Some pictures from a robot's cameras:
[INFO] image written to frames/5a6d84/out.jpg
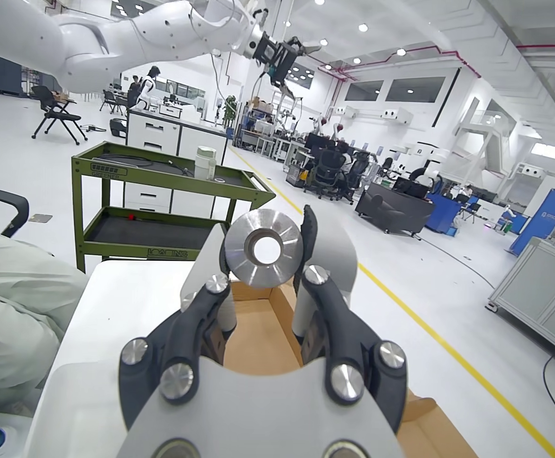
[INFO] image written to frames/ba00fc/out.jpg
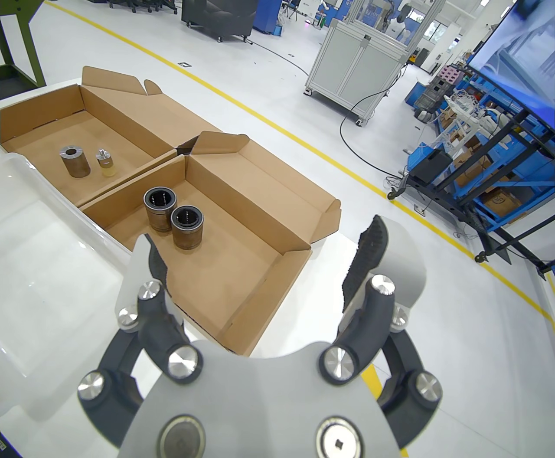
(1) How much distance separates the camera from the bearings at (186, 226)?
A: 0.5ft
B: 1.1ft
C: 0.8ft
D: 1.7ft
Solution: B
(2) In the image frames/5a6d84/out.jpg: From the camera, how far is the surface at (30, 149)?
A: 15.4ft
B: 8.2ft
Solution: B
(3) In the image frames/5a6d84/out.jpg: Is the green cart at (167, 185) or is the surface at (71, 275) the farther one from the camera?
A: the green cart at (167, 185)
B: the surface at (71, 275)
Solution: A
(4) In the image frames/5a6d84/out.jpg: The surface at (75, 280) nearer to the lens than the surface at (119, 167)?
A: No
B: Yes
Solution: B
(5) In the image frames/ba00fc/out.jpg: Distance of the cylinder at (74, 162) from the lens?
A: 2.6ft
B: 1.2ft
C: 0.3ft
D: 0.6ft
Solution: B
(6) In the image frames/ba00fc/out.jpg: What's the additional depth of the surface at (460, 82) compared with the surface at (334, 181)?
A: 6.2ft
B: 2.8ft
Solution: A
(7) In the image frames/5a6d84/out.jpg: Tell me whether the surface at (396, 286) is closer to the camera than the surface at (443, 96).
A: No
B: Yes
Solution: B
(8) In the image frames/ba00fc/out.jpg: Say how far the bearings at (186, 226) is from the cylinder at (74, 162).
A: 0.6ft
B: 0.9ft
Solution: B
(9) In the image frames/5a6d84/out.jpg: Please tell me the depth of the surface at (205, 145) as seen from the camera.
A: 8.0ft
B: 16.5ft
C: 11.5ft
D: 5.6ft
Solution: D
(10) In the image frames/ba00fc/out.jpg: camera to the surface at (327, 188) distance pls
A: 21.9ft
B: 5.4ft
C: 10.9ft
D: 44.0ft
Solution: B
